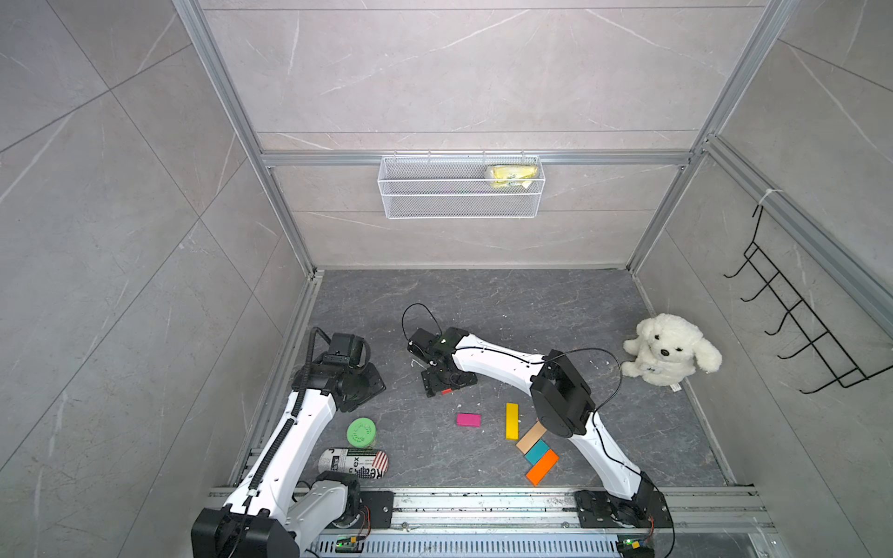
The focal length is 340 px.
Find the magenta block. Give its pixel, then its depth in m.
(468, 420), 0.881 m
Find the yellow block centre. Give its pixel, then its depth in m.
(511, 424), 0.861 m
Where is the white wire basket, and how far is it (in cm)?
(486, 189), 90.8 cm
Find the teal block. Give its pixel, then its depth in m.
(537, 452), 0.821 m
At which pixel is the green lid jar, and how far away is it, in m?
(361, 432), 0.818 m
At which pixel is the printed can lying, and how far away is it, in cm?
(364, 463), 78.2 cm
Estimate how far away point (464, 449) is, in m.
0.840
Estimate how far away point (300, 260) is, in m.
1.220
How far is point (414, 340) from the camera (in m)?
0.767
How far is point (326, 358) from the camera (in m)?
0.624
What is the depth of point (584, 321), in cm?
108.8
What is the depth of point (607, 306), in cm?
112.7
